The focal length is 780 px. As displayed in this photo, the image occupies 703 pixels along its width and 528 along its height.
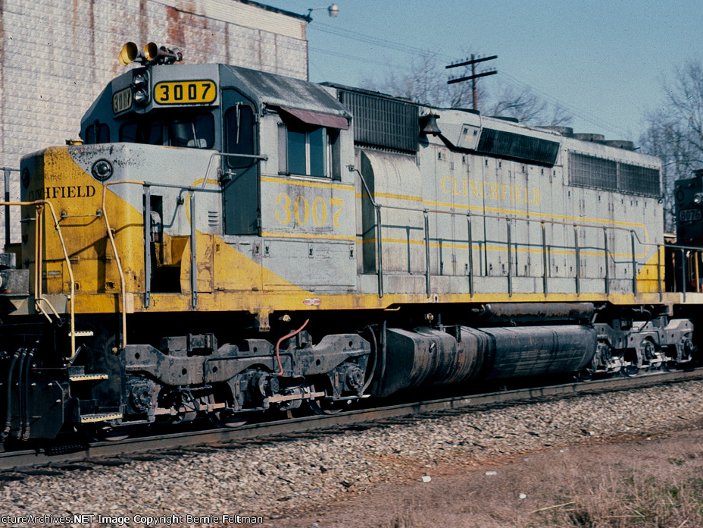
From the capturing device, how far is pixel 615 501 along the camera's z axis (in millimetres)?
5247

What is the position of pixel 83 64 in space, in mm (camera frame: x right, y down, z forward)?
(-6284, -4668, 18425)

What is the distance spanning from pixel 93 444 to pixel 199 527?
7.52 feet

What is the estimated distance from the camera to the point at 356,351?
891 centimetres

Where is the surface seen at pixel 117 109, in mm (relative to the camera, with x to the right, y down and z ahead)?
(-2457, -1621, 8247)

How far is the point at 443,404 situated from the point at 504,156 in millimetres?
3883

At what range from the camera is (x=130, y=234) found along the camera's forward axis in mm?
7169

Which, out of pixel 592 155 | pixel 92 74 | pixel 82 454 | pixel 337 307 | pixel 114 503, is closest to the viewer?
pixel 114 503

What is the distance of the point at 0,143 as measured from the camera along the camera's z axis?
55.9ft

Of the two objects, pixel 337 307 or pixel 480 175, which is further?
pixel 480 175

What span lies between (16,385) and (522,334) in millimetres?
6674

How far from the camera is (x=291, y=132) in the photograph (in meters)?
8.12

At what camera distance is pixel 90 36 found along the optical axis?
1852 centimetres

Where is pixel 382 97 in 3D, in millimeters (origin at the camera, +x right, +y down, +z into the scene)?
(383, -2072, 9714)

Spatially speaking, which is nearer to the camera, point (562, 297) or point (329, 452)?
point (329, 452)

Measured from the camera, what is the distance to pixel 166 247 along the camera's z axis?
7.44 meters

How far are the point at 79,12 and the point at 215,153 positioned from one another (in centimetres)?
1263

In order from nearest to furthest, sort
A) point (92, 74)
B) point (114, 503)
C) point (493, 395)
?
1. point (114, 503)
2. point (493, 395)
3. point (92, 74)

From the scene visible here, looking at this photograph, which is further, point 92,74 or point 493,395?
point 92,74

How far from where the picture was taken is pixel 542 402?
33.5ft

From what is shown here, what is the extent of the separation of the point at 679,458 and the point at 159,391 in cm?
477

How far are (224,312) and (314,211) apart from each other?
1.48 metres

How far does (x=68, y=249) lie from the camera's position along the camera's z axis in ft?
23.8
